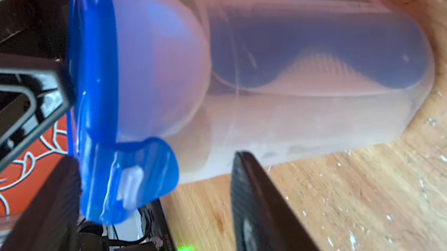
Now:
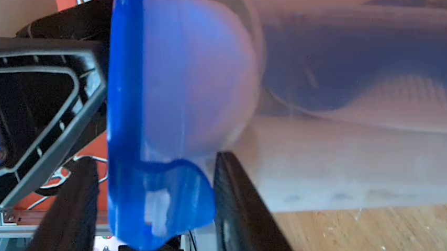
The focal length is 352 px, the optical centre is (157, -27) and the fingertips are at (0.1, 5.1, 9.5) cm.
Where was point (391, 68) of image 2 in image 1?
[306, 49]
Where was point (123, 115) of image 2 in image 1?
[100, 103]
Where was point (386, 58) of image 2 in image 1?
[300, 42]
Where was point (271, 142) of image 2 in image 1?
[219, 116]
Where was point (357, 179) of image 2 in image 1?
[282, 139]
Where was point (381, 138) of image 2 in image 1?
[300, 105]
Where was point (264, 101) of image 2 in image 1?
[212, 82]
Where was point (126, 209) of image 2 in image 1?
[99, 188]
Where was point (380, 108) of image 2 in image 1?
[298, 81]
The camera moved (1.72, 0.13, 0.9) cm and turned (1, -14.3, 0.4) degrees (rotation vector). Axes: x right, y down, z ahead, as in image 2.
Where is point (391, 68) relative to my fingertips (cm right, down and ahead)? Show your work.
In image 1: (306, 49)
Lens distortion: small
With the camera's turn undone = (306, 49) rotated by (-1, 14.3, -0.4) degrees = (426, 66)
Parallax in x = 426 - 391 = 35 px
Pixels from centre = 426 - 157 = 269 px
Depth = (focal length · move right - pixels from centre · move ahead) / parallax = (352 · 1.72 - 269 · 0.9) / 35 = (605.44 - 242.1) / 35 = 363.34 / 35 = 10.4 cm
Right of the camera ≈ 6.9 cm
Down from the camera ≈ 2.6 cm
Offset = (right, down, depth) - fingertips = (6.9, 2.6, 10.4) - (0.1, 5.1, 9.5) = (6.8, -2.5, 0.9) cm
Between the fingers? no
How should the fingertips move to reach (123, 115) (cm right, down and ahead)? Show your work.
In image 1: (100, 103)
Lens distortion: small
With the camera's turn undone = (100, 103) rotated by (-1, 14.3, -0.4) degrees = (189, 109)
Parallax in x = 189 - 123 = 66 px
Pixels from centre = 189 - 157 = 32 px
Depth = (focal length · move right - pixels from centre · move ahead) / parallax = (352 · 1.72 - 32 · 0.9) / 66 = (605.44 - 28.8) / 66 = 576.64 / 66 = 8.7 cm
Right of the camera ≈ -0.8 cm
Down from the camera ≈ 3.3 cm
Offset = (right, down, depth) - fingertips = (-0.8, 3.3, 8.7) - (0.1, 5.1, 9.5) = (-0.9, -1.8, -0.8) cm
Between the fingers? no
